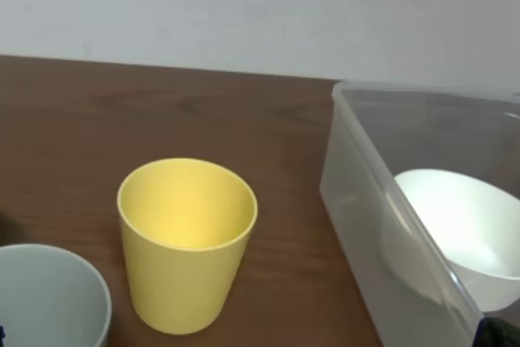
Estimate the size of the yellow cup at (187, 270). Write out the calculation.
Real span ≈ 10.3 cm
Edges: (187, 159), (187, 332)
Span in the image = 332 − 159 = 173 px
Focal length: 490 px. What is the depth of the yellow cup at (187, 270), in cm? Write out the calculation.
Depth = focal length × real span / span in the image = 490 × 10.3 / 173 = 29.2 cm
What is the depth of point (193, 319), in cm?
28.3
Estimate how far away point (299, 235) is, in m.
0.38
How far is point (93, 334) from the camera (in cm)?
21.7
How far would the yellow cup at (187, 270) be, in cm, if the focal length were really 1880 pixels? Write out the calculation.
Depth = focal length × real span / span in the image = 1880 × 10.3 / 173 = 111.9 cm
